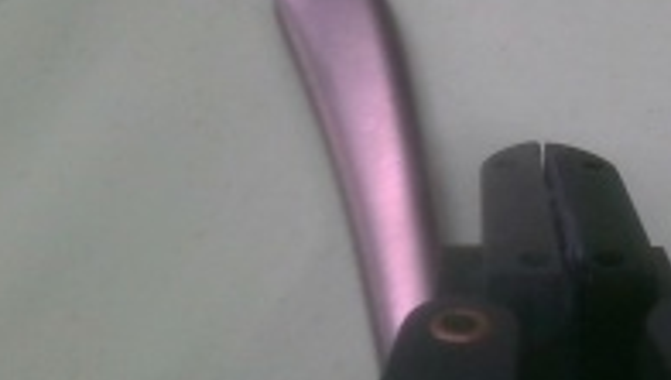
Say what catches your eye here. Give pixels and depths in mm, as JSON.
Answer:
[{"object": "metal utensil handle", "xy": [354, 114], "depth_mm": 124}]

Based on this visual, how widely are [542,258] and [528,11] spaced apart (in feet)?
0.222

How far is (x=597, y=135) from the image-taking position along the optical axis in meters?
0.119

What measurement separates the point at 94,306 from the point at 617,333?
80mm

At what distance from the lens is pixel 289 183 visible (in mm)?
122

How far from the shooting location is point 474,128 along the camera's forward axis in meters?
0.122

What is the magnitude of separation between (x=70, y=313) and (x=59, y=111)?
0.112 feet

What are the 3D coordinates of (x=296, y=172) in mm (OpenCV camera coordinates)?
(-6, -3, 123)

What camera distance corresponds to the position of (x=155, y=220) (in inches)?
4.86

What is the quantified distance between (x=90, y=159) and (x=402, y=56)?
0.053 meters

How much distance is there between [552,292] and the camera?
71mm

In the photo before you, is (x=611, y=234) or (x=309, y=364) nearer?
(x=611, y=234)

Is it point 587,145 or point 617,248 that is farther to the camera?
point 587,145

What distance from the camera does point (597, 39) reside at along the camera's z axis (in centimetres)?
12.4

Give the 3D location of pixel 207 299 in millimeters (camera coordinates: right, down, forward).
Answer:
(-19, 16, 118)

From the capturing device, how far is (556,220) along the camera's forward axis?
0.080 metres

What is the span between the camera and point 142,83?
0.132 metres
